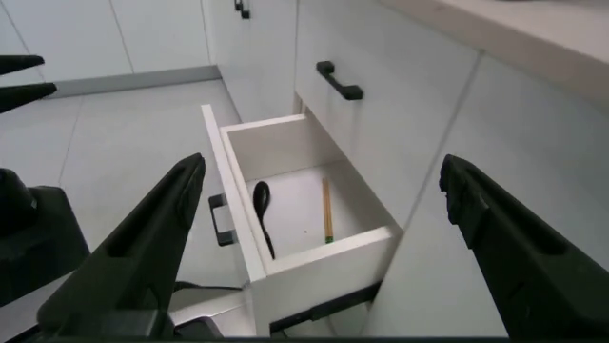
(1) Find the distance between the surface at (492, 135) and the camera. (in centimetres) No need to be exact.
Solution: About 24 cm.
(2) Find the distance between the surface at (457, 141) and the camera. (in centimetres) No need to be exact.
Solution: About 27 cm.
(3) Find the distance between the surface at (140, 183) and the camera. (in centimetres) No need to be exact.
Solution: About 121 cm.
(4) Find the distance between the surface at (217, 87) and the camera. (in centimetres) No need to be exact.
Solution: About 162 cm.
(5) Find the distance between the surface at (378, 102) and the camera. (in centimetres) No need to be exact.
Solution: About 38 cm.
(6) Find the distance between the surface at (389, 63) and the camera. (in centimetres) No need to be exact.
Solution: About 34 cm.
